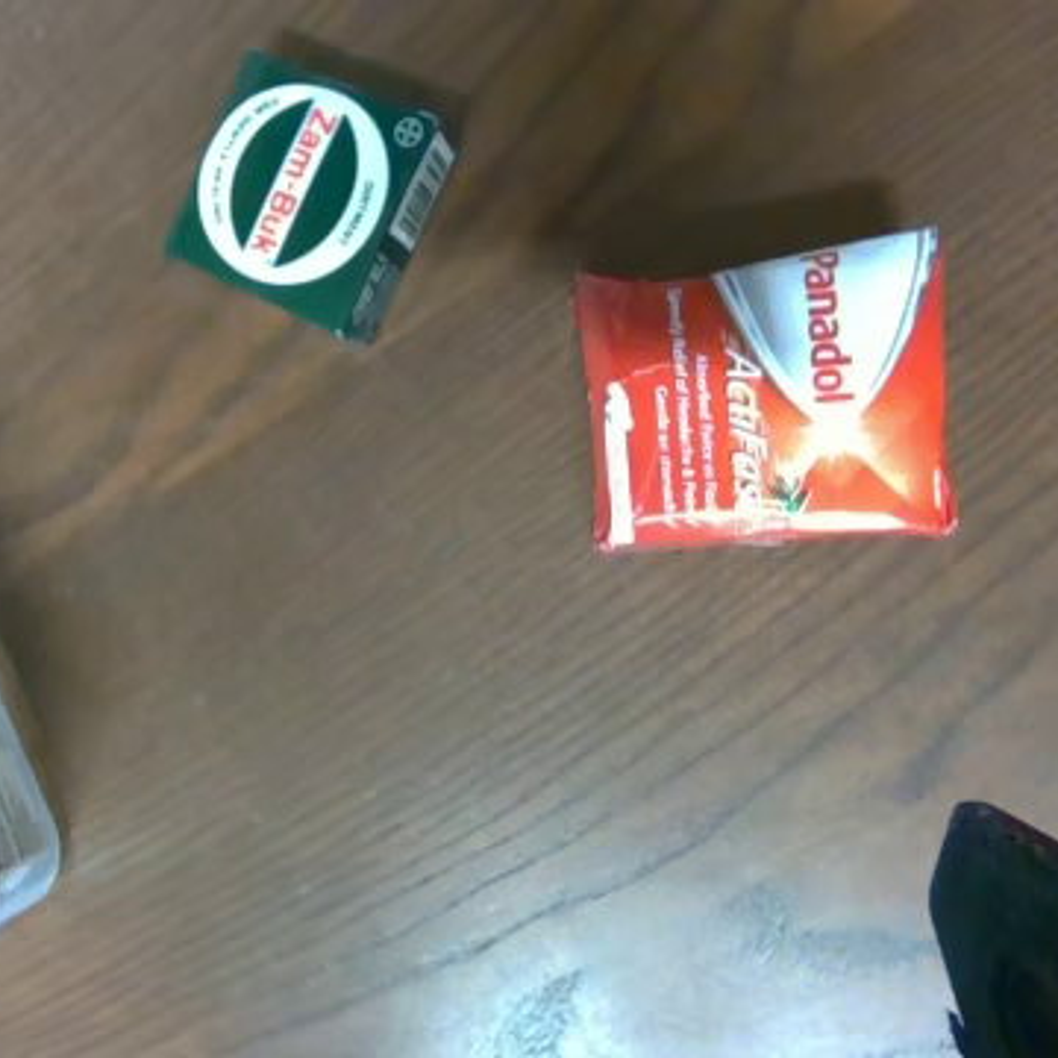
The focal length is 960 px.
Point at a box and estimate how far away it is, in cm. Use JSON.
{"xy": [330, 160], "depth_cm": 25.8}
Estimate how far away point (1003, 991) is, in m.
0.083
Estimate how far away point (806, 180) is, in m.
0.254
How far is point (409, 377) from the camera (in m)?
0.278
